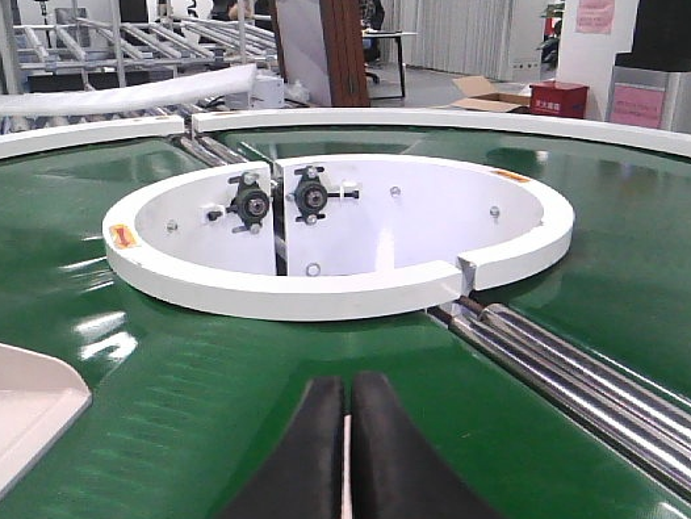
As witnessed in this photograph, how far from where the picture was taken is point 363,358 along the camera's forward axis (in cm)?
60.2

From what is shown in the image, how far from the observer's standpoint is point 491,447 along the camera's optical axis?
1.594ft

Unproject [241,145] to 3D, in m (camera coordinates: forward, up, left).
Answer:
(1.479, 0.261, 0.237)

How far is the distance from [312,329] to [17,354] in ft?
0.861

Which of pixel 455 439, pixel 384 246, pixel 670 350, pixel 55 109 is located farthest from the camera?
pixel 55 109

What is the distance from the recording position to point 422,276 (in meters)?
0.680

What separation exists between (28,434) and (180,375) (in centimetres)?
12.8

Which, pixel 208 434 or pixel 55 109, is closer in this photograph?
pixel 208 434

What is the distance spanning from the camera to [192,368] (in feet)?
1.918

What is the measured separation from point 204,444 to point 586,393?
316 mm

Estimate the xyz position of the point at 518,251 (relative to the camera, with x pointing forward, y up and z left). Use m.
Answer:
(0.744, 0.009, -0.197)

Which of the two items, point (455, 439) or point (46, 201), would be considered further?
point (46, 201)

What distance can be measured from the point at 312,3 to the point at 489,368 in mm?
1764

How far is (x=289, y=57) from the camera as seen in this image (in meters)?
2.377

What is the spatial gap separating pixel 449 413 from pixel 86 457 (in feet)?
0.912

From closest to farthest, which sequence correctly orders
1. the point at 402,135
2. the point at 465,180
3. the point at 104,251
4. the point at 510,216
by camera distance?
the point at 104,251 → the point at 510,216 → the point at 465,180 → the point at 402,135

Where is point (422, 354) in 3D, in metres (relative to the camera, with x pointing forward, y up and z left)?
(0.611, -0.089, -0.072)

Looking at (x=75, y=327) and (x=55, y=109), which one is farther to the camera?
(x=55, y=109)

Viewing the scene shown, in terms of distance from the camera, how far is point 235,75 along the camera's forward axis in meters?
2.006

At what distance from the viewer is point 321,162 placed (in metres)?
1.175

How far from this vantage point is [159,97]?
1.945 m

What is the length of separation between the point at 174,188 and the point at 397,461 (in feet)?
3.142

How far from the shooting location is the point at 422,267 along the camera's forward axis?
69.9 cm
